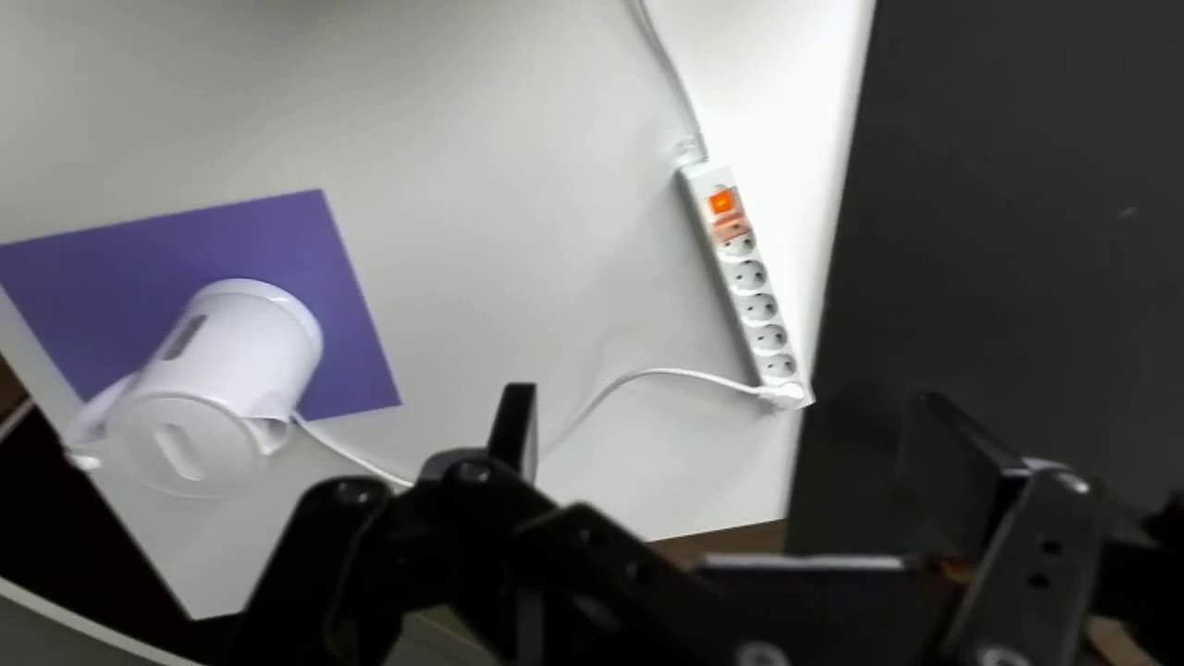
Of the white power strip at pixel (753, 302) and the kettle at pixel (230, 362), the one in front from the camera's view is the kettle.
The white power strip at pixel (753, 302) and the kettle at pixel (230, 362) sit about 0.510 m from each other.
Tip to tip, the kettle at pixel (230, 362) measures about 0.216 m.
